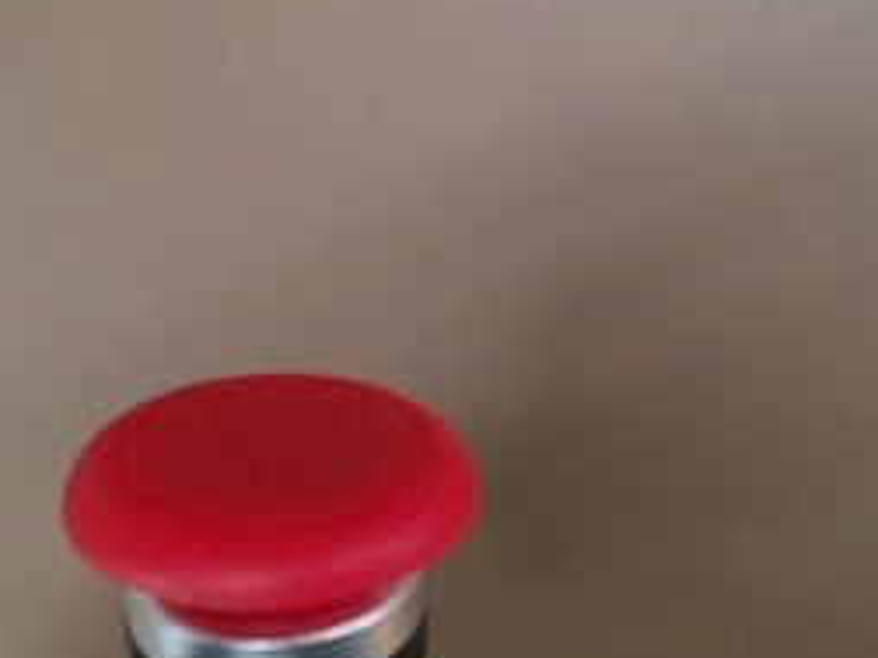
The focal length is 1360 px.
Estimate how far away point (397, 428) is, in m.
0.14
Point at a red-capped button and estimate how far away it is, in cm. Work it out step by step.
Location: (260, 502)
Opposite edges: (64, 505), (477, 505)
Size in the image = 477 - 64 = 413 px
Physical size ≈ 3.9 cm
Depth = focal length * physical size / size in the image = 1360 * 3.9 / 413 = 12.8 cm
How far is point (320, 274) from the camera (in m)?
0.39
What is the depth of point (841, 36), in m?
0.35
